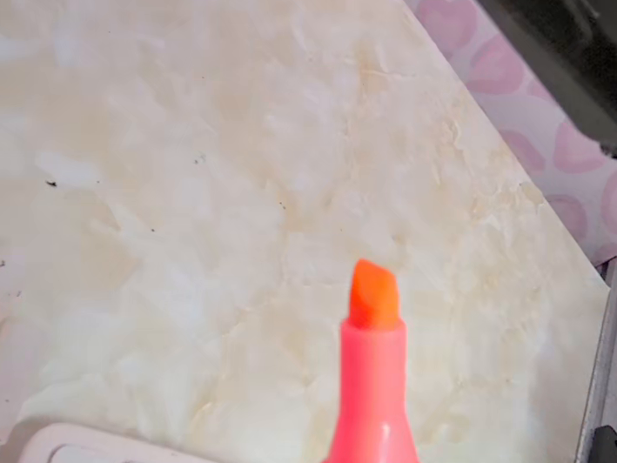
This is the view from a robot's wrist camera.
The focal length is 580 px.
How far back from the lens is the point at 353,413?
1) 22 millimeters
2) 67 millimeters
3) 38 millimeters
2
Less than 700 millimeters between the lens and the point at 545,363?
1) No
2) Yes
2
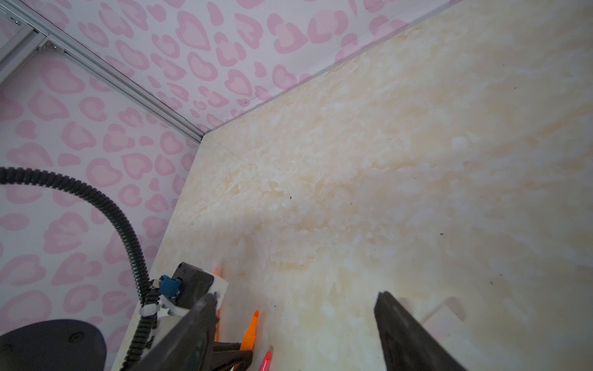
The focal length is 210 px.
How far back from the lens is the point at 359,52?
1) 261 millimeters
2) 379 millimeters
2
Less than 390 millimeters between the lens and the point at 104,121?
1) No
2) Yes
1
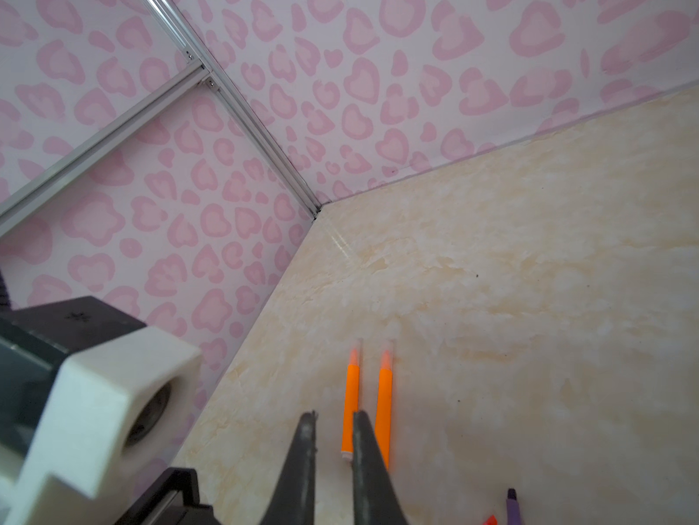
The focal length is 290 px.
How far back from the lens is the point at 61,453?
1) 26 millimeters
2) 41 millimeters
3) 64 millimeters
3
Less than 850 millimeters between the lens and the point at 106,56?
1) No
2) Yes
2
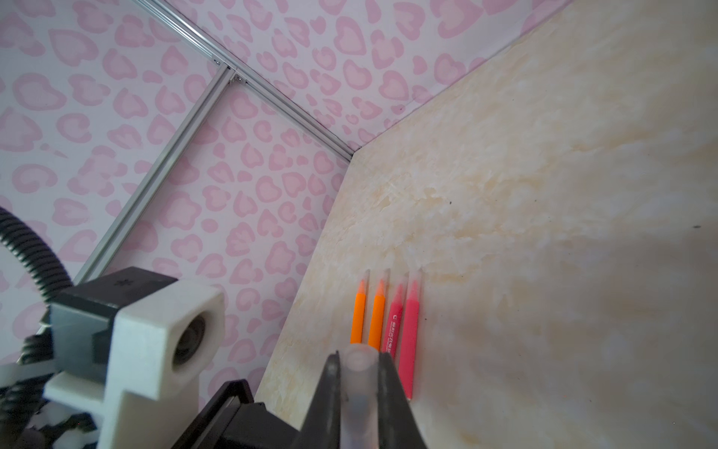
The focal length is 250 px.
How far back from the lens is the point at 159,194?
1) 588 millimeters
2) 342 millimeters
1
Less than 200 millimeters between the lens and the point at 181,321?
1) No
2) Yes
2
